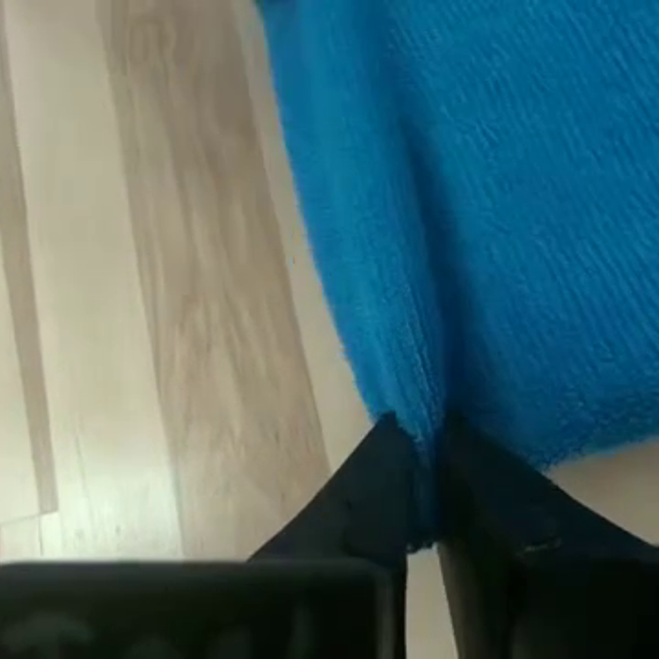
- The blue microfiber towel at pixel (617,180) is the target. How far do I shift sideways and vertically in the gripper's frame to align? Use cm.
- 3.8 centimeters to the right, then 4.4 centimeters up
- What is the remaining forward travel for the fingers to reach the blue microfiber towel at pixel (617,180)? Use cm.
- 1.5 centimeters
